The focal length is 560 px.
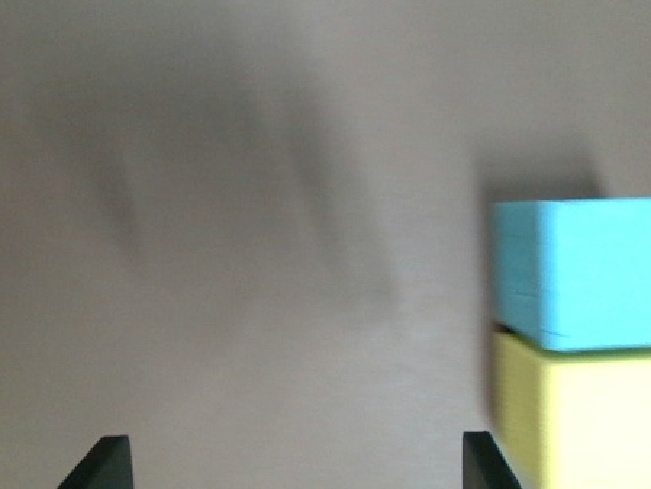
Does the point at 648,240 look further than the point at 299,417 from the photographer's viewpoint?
No

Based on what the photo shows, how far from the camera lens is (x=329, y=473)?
0.281 meters

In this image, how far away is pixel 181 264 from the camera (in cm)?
27.1

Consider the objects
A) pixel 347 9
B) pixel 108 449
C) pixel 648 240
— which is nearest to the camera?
pixel 108 449

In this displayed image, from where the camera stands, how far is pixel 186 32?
26.2 centimetres

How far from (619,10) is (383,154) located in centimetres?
13.5

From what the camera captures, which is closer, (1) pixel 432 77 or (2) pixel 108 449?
(2) pixel 108 449

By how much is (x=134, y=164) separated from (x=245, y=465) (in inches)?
6.14

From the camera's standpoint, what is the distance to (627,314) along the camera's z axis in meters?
0.219

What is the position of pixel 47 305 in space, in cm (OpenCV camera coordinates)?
(-13.3, 2.9, 27.0)

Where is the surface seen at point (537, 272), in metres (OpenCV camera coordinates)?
(0.088, 0.011, 0.232)

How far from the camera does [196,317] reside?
0.896ft

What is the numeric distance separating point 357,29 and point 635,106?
142 mm

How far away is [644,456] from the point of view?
0.225m

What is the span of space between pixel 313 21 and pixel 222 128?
0.067m

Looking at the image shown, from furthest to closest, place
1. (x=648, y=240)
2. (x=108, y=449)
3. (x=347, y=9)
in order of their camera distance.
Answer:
(x=347, y=9), (x=648, y=240), (x=108, y=449)

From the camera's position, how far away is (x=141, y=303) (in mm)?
271

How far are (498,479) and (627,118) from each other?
0.714ft

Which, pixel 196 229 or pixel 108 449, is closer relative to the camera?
pixel 108 449

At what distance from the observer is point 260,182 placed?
0.882ft

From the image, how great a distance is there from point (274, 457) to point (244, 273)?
9.3 centimetres

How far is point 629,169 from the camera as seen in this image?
10.77 inches

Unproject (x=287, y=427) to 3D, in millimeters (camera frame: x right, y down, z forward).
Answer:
(-19, 90, 278)
